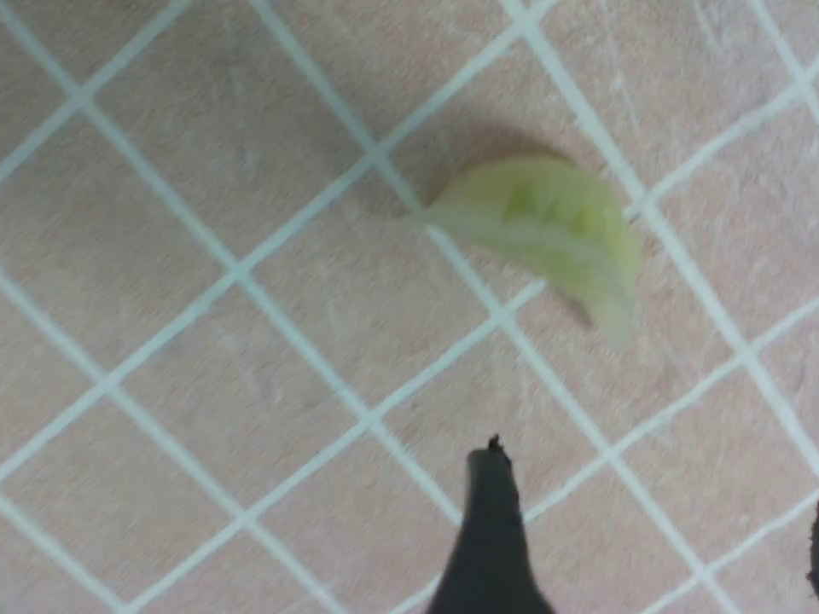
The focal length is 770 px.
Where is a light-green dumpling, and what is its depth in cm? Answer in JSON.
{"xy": [544, 230], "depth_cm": 16.3}
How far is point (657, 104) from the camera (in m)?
0.17
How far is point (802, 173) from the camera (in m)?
0.18
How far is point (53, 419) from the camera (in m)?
0.18
